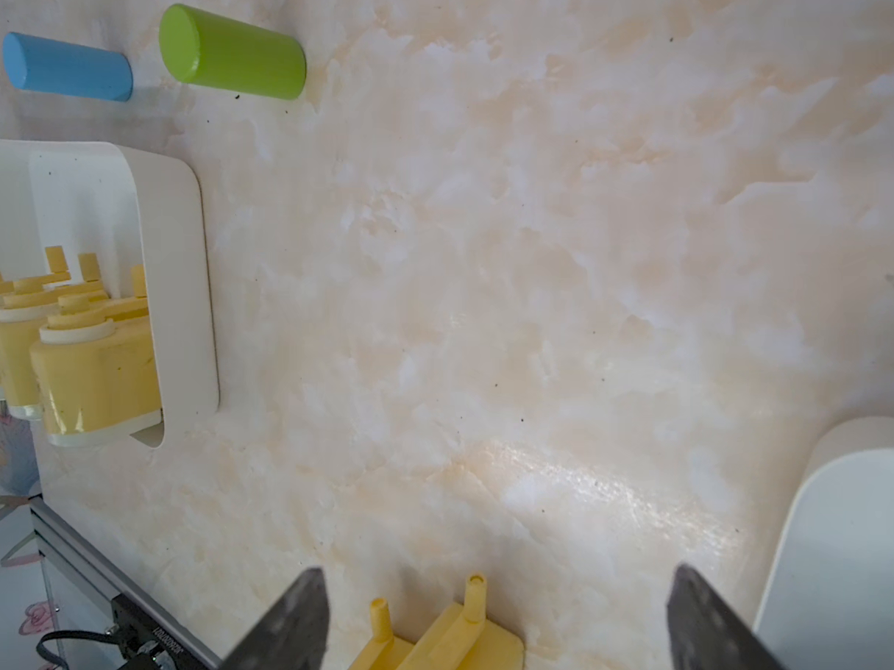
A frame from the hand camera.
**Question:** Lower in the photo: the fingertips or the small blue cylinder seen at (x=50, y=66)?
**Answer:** In the photo, the fingertips appear lower than the small blue cylinder seen at (x=50, y=66).

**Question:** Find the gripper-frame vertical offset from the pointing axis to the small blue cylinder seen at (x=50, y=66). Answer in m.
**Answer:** It's 0.08 m up.

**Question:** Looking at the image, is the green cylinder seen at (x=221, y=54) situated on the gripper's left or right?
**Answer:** Pretty sure it's left.

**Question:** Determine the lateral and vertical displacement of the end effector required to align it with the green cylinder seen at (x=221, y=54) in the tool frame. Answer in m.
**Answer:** It's 0.12 m left and 0.09 m up.

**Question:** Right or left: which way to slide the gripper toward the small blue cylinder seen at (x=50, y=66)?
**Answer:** That's left.

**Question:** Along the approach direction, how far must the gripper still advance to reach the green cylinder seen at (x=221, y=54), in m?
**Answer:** Around 0.18 m to go.

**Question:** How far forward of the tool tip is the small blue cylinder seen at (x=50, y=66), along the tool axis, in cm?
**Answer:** 26 cm ahead.

